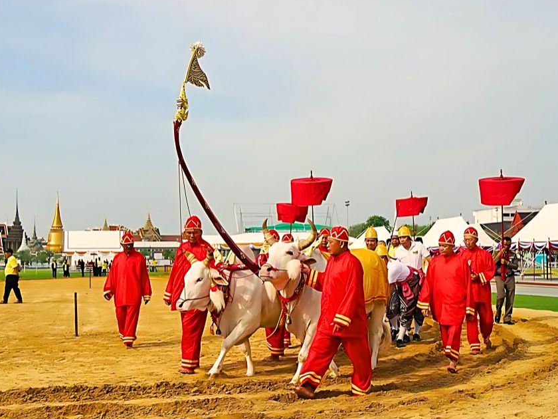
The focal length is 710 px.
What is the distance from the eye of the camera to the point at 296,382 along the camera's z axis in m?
8.00

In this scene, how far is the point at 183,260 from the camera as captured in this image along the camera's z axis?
32.4ft

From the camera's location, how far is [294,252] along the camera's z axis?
28.0 feet

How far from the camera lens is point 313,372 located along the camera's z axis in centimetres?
745

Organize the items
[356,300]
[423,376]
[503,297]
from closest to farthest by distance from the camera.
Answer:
1. [356,300]
2. [423,376]
3. [503,297]

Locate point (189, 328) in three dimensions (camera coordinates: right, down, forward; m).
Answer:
(-1.17, 1.55, 9.24)

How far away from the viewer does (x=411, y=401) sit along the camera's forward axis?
7.41m

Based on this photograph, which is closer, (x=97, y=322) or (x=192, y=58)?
(x=192, y=58)

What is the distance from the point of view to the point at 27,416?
6.89m

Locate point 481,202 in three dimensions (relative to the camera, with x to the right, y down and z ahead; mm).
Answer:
(4422, -151, 15342)

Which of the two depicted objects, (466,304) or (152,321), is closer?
(466,304)

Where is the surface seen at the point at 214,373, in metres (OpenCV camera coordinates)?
(-0.81, 2.05, 8.83)

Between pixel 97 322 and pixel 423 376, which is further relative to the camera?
pixel 97 322

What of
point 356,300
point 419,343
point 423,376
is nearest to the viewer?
point 356,300

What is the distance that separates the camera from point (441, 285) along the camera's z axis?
31.6 feet

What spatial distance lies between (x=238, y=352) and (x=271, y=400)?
12.9 feet

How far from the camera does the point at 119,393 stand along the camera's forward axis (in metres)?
7.88

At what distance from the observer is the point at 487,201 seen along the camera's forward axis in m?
14.9

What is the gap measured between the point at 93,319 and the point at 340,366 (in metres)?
9.83

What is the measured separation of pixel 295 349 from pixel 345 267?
432 cm

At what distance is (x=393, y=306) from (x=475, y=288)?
1.90 m

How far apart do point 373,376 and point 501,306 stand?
675 centimetres

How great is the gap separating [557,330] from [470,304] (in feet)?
14.2
